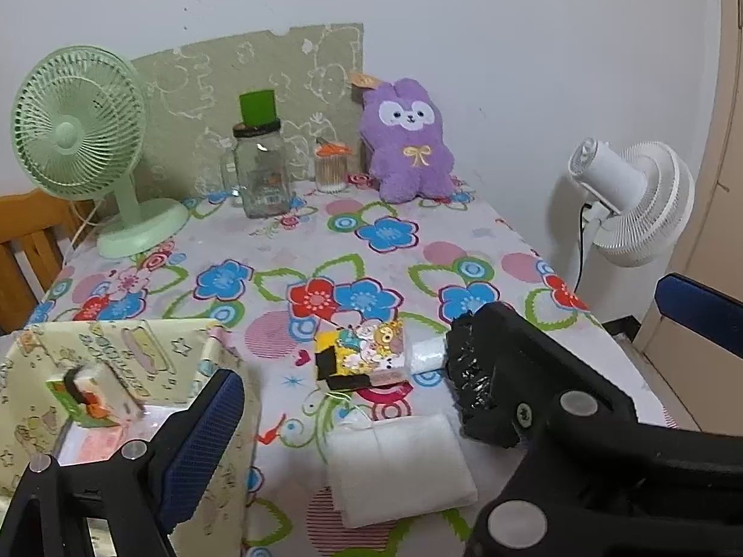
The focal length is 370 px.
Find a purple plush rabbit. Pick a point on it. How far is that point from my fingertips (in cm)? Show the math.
Where the fingertips would meet: at (373, 369), depth ≈ 13.1 cm
Purple plush rabbit: at (410, 141), depth ≈ 53.6 cm
Ahead = object depth - fingertip depth = 53.6 - 13.1 = 40.5 cm
Right of the fingertips ≈ 5.5 cm
Down from the fingertips ≈ -23.3 cm
Total distance = √(ahead² + right² + down²) = √(40.5² + 5.5² + (-23.3)²) = 47.0 cm
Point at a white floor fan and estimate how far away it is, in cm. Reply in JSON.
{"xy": [636, 202], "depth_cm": 59.0}
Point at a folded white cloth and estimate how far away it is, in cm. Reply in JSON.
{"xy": [401, 467], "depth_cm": 20.8}
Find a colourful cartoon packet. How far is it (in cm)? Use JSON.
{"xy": [365, 352], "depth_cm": 28.0}
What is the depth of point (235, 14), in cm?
46.6
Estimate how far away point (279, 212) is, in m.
0.540
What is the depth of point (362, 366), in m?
0.269
